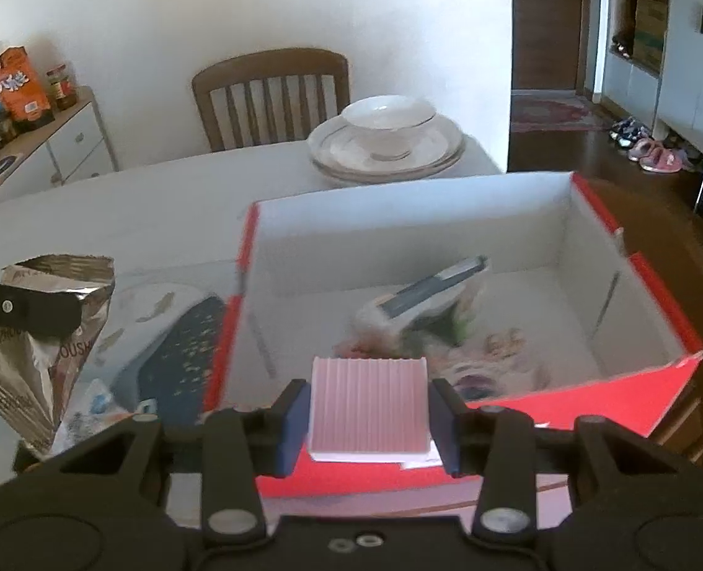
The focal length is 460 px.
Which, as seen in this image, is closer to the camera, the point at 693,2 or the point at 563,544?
the point at 563,544

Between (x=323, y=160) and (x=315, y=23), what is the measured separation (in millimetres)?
833

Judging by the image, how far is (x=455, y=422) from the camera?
10.3 cm

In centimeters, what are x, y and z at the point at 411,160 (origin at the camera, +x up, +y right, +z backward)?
(15.7, 7.4, -56.2)

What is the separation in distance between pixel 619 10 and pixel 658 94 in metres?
0.699

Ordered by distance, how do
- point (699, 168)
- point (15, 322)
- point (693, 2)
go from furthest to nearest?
1. point (699, 168)
2. point (693, 2)
3. point (15, 322)

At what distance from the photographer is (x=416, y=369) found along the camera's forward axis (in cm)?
15.2

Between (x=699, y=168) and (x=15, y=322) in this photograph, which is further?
(x=699, y=168)

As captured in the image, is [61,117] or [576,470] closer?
[576,470]

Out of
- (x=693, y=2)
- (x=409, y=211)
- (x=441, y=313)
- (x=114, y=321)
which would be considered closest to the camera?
(x=441, y=313)

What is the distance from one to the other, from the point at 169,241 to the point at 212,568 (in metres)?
0.557

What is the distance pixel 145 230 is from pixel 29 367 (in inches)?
17.70

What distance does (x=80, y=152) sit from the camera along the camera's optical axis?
1.167m

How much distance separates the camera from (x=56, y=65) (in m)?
1.137

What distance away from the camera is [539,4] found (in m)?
2.389

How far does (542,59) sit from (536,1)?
41.8cm

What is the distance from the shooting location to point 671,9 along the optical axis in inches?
64.32

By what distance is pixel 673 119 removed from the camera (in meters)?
1.917

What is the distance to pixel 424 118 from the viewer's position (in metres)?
0.539

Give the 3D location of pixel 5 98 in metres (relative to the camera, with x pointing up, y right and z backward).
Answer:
(0.546, -1.030, -0.999)

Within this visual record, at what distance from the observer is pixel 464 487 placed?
0.287 m

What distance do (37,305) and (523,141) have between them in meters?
2.538

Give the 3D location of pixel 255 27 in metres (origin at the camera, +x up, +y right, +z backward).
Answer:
(0.728, -0.278, -1.145)
